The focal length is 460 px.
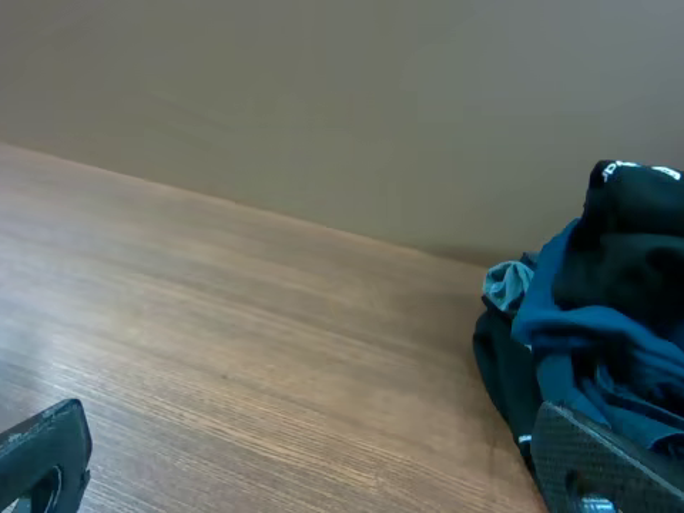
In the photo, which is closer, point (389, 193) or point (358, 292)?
point (358, 292)

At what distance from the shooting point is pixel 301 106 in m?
0.578

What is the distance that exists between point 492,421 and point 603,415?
9.3 cm

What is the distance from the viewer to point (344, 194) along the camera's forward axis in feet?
2.027

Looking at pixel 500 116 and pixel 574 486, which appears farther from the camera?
pixel 500 116

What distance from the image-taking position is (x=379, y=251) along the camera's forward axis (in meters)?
0.603

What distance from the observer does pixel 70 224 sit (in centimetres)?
52.2

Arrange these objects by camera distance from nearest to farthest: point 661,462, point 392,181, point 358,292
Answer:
point 661,462 → point 358,292 → point 392,181

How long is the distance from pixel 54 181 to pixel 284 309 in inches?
16.06

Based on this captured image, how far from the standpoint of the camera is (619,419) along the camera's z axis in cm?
28.8

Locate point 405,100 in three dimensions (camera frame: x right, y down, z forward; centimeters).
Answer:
(7.4, -18.4, 54.7)

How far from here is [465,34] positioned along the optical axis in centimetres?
50.2

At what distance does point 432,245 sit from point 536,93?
0.716 feet

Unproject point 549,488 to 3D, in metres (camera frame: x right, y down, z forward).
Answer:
(0.040, 0.045, 0.092)

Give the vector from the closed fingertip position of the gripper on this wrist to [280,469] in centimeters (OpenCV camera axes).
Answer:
(-3.6, 10.3, 20.1)

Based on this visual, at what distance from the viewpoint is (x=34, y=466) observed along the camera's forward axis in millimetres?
73

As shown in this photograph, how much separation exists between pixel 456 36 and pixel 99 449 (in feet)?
1.660

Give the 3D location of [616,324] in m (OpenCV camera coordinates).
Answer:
(0.180, 0.044, 0.310)

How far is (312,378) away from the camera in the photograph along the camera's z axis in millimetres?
376

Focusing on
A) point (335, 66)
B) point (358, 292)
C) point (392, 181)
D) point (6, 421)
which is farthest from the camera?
point (392, 181)

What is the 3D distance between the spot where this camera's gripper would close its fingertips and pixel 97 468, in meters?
0.245

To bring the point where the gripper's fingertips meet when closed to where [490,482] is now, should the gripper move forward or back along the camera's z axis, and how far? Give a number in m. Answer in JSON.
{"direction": "forward", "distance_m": 0.224}

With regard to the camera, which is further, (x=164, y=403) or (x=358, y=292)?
(x=358, y=292)

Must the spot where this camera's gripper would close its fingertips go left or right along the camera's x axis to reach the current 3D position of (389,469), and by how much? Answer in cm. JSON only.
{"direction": "right", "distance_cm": 3.6}

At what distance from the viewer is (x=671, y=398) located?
0.297 metres

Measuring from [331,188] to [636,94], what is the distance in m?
0.355

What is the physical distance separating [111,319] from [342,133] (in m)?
0.347
